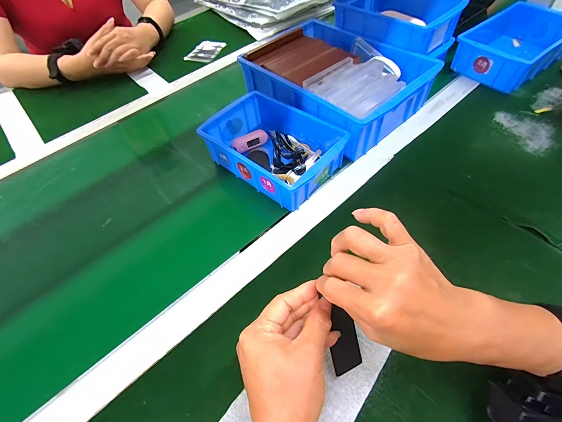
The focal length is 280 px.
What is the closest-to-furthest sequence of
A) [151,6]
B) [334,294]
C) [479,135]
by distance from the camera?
[334,294] → [479,135] → [151,6]

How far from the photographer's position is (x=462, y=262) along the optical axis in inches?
13.38

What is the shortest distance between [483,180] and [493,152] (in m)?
0.073

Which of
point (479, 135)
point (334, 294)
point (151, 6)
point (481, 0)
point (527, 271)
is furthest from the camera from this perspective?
point (151, 6)

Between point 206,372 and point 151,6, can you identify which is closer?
point 206,372

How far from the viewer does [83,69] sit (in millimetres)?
608

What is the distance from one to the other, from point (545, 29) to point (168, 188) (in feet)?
2.562

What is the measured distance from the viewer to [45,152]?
519 millimetres

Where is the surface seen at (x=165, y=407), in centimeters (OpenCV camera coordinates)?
(-11.3, 19.2, 27.8)

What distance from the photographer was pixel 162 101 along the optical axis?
591 mm

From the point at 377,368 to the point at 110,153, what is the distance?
52.5 cm

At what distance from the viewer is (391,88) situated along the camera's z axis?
44.7 cm

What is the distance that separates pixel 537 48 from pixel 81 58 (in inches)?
37.12

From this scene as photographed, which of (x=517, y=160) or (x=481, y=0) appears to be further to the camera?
(x=481, y=0)

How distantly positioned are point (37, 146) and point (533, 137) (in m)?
0.860

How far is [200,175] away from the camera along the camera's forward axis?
18.19 inches

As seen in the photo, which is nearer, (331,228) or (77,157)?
(331,228)

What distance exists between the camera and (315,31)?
583 mm

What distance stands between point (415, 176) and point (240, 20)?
0.632m

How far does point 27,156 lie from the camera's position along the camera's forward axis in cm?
51.5

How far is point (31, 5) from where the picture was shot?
67.5 cm

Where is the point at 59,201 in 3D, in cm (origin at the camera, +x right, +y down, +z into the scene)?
(-35.3, -1.6, 45.3)

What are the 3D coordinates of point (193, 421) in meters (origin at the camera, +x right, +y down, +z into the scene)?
(-0.083, 0.199, 0.270)
